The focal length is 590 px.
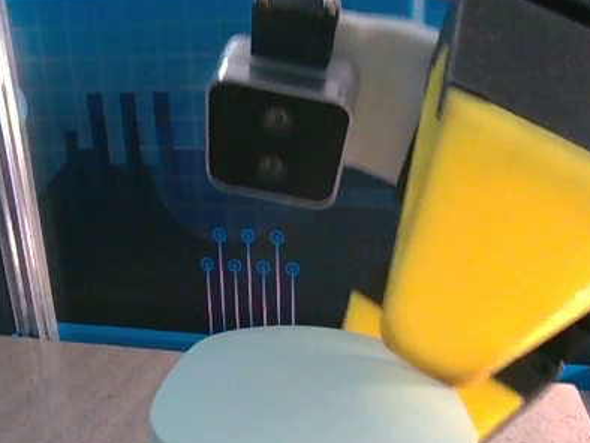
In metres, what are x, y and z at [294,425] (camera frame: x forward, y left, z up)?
(0.060, 0.000, -0.022)

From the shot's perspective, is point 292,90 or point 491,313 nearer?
point 491,313

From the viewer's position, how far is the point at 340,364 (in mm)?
77

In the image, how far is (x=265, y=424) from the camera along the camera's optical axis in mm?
60

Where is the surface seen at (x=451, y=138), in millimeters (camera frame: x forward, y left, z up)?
(76, -20, 11)

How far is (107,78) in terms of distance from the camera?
27.76 inches

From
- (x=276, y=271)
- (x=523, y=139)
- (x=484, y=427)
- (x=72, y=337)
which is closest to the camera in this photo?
(x=523, y=139)

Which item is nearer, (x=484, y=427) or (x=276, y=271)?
(x=484, y=427)

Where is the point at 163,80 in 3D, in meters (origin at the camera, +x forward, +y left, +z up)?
(0.690, 0.151, 0.162)

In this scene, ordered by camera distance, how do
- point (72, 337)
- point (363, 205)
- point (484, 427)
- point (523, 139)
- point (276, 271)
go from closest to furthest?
point (523, 139)
point (484, 427)
point (363, 205)
point (276, 271)
point (72, 337)

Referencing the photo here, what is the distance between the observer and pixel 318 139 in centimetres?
17.0

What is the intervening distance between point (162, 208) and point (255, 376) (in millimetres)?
680

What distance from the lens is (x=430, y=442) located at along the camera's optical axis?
60mm

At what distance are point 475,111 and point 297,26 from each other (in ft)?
0.318

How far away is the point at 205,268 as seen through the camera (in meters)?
0.737

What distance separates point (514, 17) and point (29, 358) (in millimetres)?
715

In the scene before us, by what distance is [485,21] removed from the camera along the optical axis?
90 mm

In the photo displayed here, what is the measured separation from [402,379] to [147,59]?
2.209ft

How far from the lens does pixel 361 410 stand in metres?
0.064

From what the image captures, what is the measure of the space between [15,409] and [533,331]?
61.4cm

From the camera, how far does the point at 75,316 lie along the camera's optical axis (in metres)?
0.803

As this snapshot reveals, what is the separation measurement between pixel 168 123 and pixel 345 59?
56.2 cm

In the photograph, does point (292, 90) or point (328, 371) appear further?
point (292, 90)
